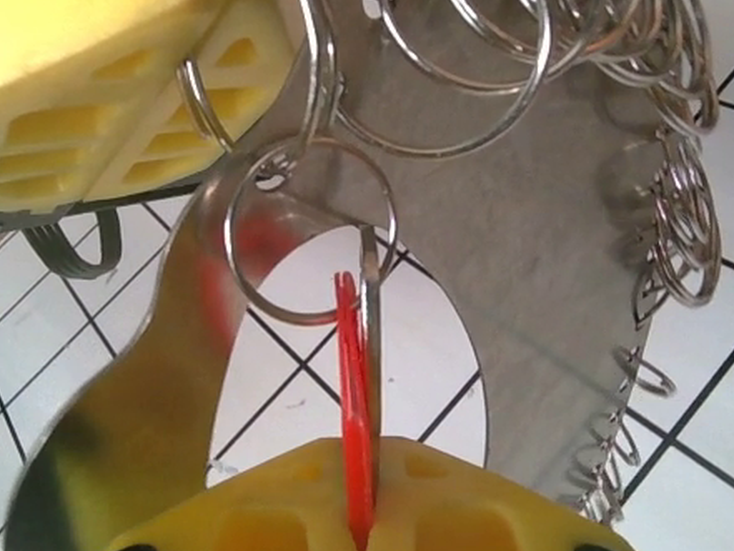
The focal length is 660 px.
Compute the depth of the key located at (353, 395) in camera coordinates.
6.4 centimetres
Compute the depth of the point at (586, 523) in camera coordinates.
6.9 centimetres
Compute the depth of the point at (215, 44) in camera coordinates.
6.2 centimetres
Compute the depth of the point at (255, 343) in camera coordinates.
47.0 centimetres
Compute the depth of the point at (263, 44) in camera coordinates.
6.6 centimetres
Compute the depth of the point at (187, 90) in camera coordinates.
6.7 centimetres
